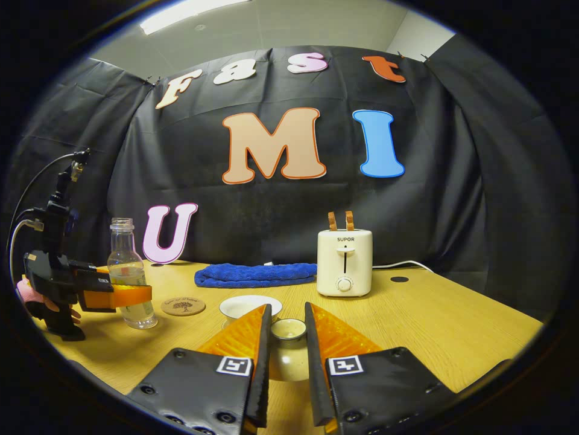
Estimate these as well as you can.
What depth would a depth sensor at the camera report for the white toaster at pixel [344, 263]?
Answer: roughly 39.8 centimeters
Measure how far the folded blue towel at pixel [254, 273] and the bottle at pixel [129, 275] are from each other.
Answer: roughly 36.6 centimeters
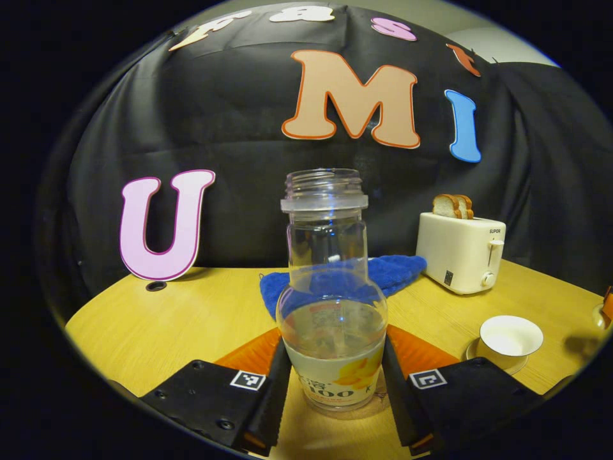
What depth would a depth sensor at the camera report for point [402, 276]?
Answer: roughly 36.7 centimeters
Measure how far point [315, 253] and point [402, 276] are from each other.
Answer: roughly 35.1 centimeters
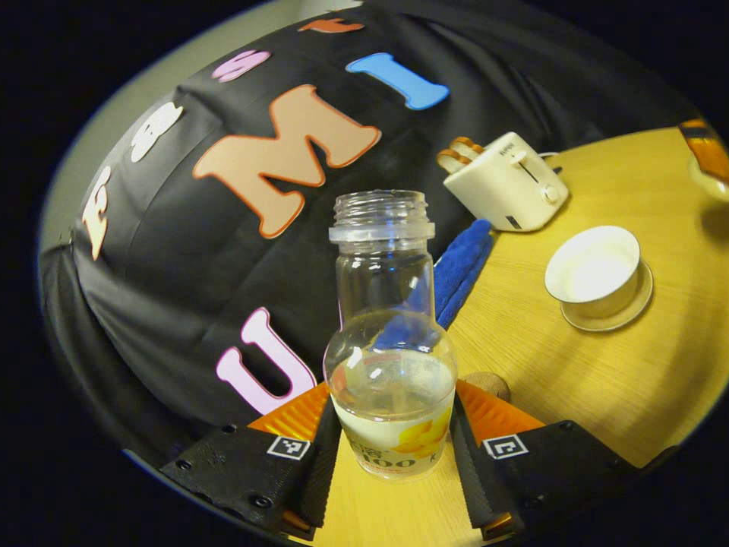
What depth would a depth sensor at the camera report for the round coaster at pixel [489, 381]?
Answer: roughly 18.2 centimeters
Measure how far point [526, 129] and the round coaster at pixel [489, 381] are from each other.
Answer: roughly 72.3 centimeters
